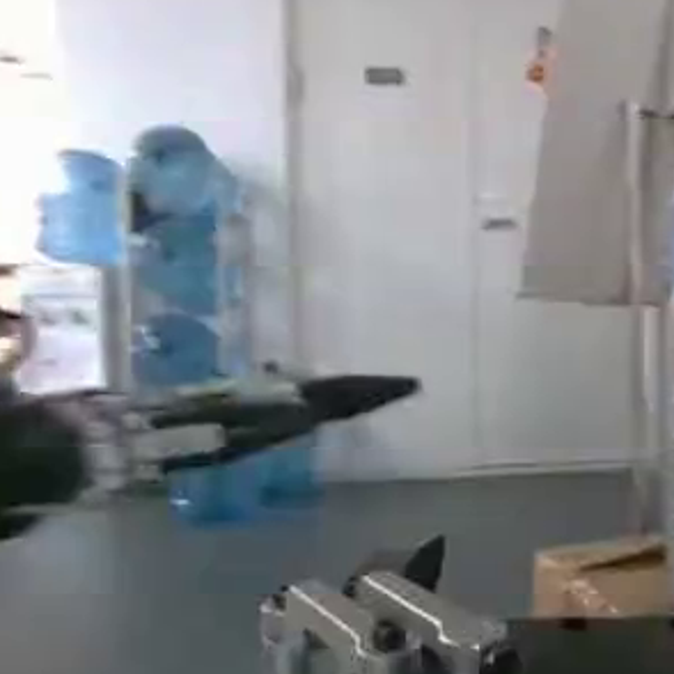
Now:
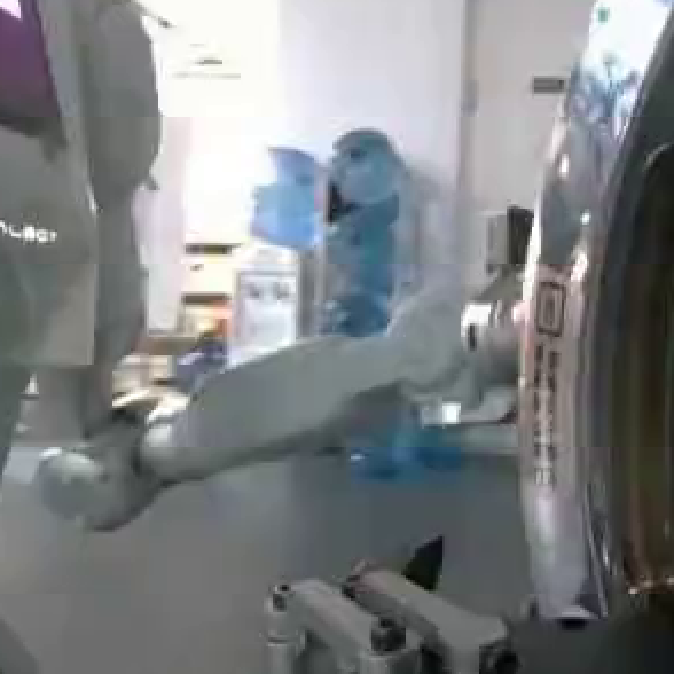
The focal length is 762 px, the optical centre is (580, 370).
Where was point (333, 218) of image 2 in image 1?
[139, 230]
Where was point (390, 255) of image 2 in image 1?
[212, 270]
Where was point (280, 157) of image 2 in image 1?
[70, 160]
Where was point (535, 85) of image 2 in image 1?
[370, 77]
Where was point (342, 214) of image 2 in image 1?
[150, 225]
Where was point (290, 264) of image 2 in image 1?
[89, 285]
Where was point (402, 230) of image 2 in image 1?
[224, 241]
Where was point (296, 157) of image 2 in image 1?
[90, 160]
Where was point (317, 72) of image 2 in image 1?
[111, 63]
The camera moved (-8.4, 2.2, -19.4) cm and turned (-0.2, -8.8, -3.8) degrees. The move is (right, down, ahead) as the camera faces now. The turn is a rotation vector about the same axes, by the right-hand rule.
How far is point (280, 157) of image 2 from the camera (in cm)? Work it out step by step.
Same point in image 1: (70, 160)
Lens distortion: too large to triangulate
Depth by eye ≈ 273.3 cm
